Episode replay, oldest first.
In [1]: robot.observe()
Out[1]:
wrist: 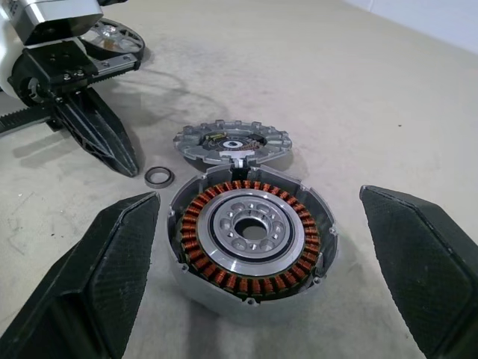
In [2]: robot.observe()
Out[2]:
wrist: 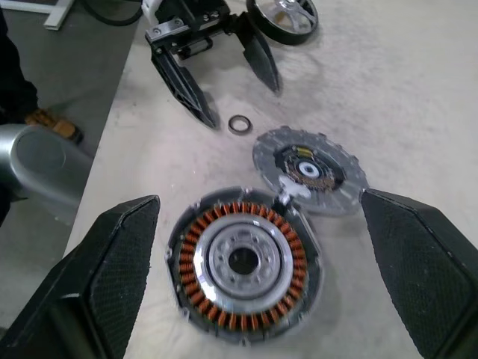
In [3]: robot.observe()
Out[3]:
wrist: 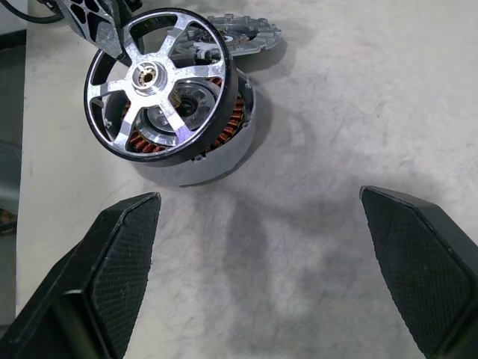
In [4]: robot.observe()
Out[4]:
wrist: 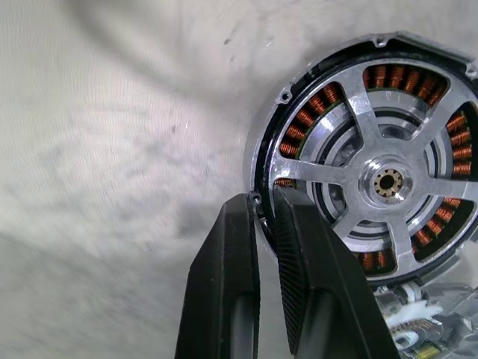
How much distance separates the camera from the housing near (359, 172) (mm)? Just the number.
108
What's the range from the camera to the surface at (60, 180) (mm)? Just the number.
117
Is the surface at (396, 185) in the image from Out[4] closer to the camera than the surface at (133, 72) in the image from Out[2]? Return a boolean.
true
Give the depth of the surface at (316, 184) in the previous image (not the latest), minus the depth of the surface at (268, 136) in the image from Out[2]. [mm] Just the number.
-68
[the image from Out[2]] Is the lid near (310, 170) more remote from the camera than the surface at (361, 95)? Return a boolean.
false
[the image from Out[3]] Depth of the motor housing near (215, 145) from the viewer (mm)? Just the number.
159
